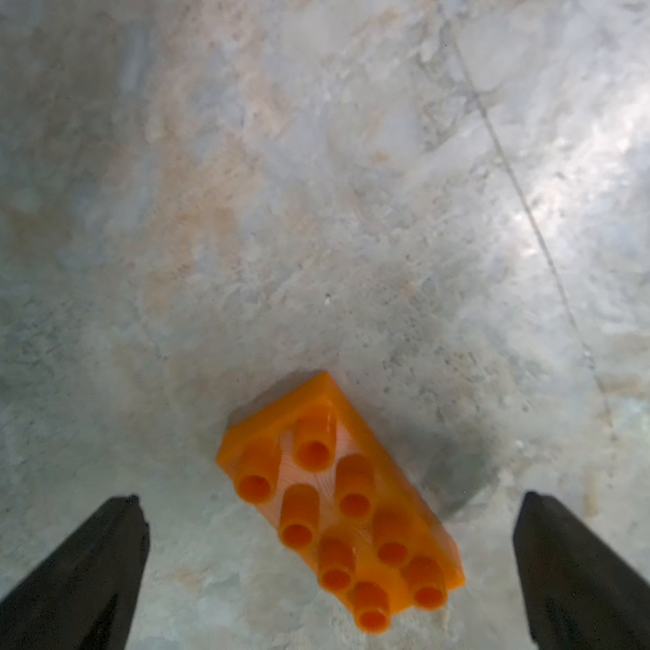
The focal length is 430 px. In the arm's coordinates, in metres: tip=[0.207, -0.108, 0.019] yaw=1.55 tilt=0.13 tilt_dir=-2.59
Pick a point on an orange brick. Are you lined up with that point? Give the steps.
Orange brick: at (339, 499)
Spot straight below the gripper: (328, 501)
Offset right in the image ≈ 0.003 m
Offset up in the image ≈ 0.002 m
Image right, in the arm's axes = (cos(yaw), sin(yaw)) = (cos(1.55), sin(1.55)) = (0.021, 1.000)
Image up, in the arm's axes = (-sin(yaw), cos(yaw)) = (-1.000, 0.021)
Move = offset right × image right + offset up × image up = 0.003 × (0.021, 1.000) + 0.002 × (-1.000, 0.021) = (-0.002, 0.003) m
Goal = tip + move = (0.207, -0.108) + (-0.002, 0.003) = (0.205, -0.105) m
Distance to move = √((-0.002)² + 0.003²) = 0.004 m
Lined up (within 0.02 m)? 0.004 < 0.02, so yes
